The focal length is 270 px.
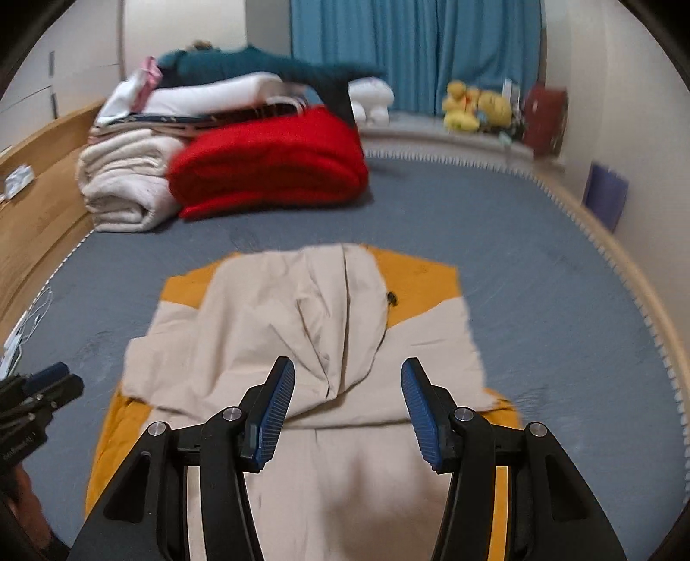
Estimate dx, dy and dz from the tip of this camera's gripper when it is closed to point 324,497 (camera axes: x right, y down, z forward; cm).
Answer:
(-2.4, 18.6, 9.5)

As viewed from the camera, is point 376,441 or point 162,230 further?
point 162,230

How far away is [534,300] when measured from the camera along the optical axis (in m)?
0.438

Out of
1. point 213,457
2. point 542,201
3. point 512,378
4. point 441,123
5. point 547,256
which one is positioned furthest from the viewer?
point 441,123

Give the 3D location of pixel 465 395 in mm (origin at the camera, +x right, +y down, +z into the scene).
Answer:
(154, 133, 298)

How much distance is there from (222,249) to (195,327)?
0.916 feet

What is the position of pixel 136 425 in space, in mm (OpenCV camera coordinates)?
(-294, 189, 252)

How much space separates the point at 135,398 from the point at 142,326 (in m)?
0.189

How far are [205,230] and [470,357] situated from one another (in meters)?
0.722

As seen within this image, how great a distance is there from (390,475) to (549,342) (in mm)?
353

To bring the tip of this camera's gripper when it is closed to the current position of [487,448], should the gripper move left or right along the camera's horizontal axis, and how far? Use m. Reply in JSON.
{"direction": "right", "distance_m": 0.040}

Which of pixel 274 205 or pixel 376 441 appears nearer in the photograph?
pixel 376 441

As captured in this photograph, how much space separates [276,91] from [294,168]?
287mm

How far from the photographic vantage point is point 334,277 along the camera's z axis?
40.4cm

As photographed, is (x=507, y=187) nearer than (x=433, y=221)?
No

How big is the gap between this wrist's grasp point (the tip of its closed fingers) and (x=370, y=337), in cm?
25.8

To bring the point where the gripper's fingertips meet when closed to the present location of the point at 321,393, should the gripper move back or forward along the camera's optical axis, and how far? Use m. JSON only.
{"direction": "forward", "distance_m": 0.174}

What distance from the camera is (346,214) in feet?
2.226

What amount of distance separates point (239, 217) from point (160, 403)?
56.6cm

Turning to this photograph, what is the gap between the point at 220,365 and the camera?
0.350 m

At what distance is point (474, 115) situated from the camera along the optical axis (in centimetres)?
89.9

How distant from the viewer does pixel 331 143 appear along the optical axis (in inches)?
22.58

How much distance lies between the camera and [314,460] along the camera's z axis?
258 mm

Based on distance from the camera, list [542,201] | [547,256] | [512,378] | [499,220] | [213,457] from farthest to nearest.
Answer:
[542,201]
[499,220]
[547,256]
[512,378]
[213,457]

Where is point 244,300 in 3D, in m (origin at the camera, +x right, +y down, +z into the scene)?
(-0.163, 0.014, 0.409)

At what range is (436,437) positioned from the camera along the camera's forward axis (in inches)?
2.73

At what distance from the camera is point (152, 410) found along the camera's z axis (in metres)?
0.278
